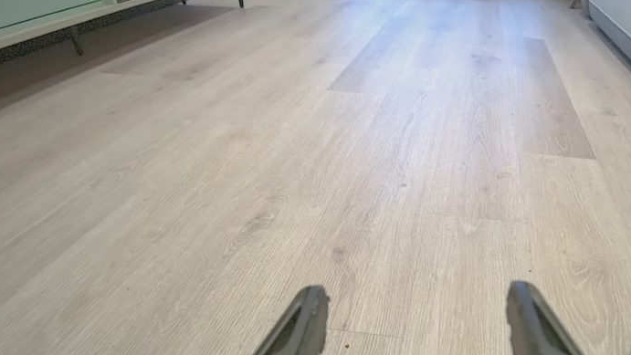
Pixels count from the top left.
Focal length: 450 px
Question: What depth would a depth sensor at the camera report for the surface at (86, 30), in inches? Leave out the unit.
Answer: 85.7

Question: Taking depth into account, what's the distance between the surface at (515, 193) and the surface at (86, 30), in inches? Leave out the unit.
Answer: 77.3

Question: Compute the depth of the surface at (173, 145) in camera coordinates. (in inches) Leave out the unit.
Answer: 45.4

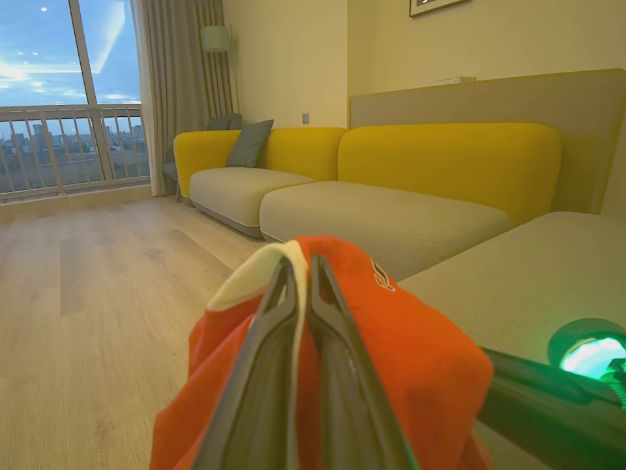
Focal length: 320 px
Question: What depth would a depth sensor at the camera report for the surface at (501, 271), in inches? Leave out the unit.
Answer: 27.2

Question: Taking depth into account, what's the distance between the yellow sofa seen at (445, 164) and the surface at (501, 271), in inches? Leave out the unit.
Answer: 36.8

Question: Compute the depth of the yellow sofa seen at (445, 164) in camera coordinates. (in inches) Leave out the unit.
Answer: 59.1

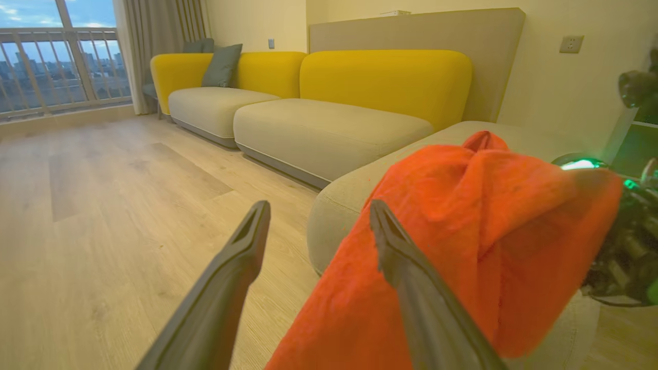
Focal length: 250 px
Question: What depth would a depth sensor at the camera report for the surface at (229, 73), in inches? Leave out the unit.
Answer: 95.5

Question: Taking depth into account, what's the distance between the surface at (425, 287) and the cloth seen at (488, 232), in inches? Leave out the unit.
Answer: 2.5

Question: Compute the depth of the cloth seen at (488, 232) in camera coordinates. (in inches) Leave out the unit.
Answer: 4.4

